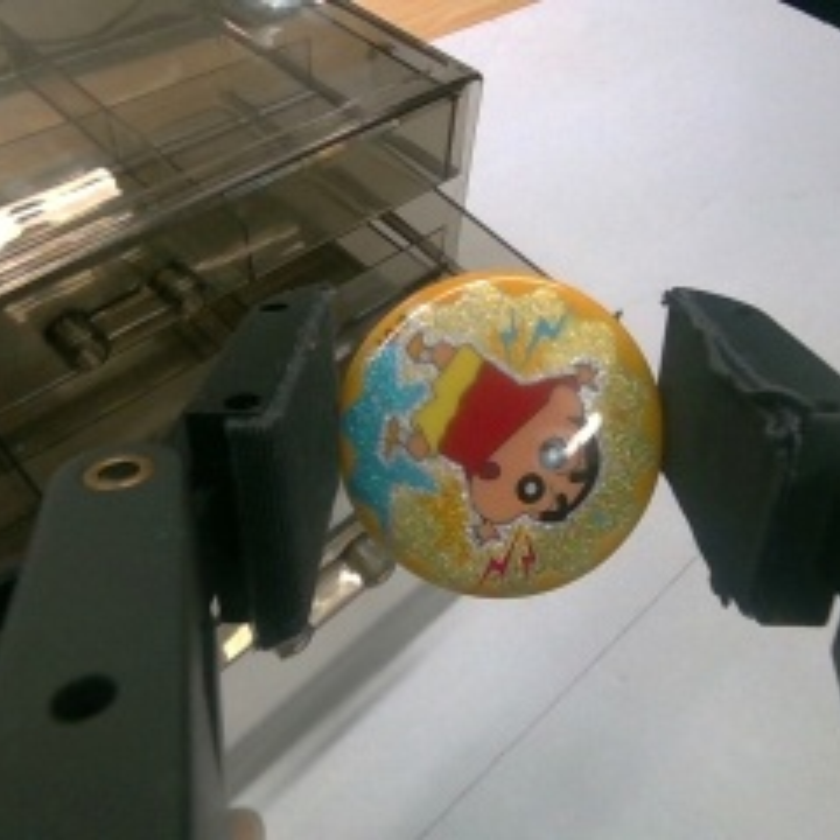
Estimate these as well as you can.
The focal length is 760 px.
1. The round picture badge at (495,393) — how wide is it in reality? [centimetres]
4.1
2. Find the distance between the round picture badge at (495,393) and the camera. [centimetres]
9.4
